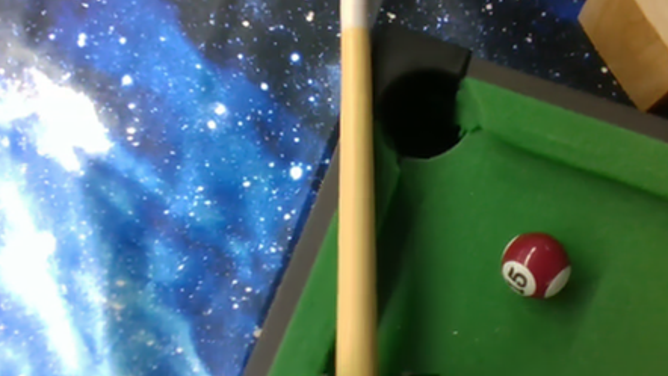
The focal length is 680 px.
### Is it the case that the spot at pixel (618,323) lies farther from the camera than the spot at pixel (138,329)? Write 1 for yes and 0 for no.
0

### Please report the distance between the lens and the spot at pixel (593,115). Measure in cm. Digits only.
25.2

### The spot at pixel (522,0) closer than 80 centimetres to the lens? Write 1 for yes and 0 for no.
1

